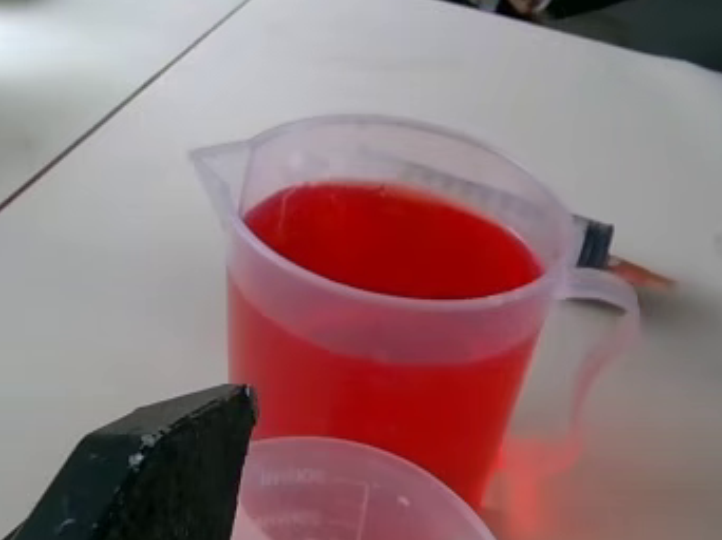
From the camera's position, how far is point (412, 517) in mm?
169

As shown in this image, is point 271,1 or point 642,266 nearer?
point 642,266

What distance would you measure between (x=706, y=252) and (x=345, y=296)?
11.70 inches

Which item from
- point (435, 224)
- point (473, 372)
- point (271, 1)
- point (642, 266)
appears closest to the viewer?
point (473, 372)

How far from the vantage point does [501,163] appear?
24.5cm

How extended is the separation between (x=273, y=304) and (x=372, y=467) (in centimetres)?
4.7

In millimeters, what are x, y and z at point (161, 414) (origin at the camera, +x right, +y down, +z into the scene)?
(-20, 15, 85)

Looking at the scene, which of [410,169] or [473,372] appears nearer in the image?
[473,372]

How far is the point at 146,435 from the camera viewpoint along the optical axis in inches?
3.01

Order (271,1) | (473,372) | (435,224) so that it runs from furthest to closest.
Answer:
1. (271,1)
2. (435,224)
3. (473,372)

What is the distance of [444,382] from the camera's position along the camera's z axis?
0.662 feet

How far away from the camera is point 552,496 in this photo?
27.0 centimetres

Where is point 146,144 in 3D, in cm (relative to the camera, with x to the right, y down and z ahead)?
(-10.2, -6.0, 42.4)

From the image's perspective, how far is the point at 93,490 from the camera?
6.9 cm

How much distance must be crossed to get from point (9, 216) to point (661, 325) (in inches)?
11.05

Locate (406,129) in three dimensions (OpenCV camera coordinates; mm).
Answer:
(14, -42, 255)

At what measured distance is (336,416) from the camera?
0.678ft

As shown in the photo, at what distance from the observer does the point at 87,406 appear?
282 mm

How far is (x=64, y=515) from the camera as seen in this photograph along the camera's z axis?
2.62 inches

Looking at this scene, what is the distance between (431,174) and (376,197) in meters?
0.018

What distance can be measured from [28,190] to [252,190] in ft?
0.593

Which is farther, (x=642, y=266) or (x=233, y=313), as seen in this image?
(x=642, y=266)
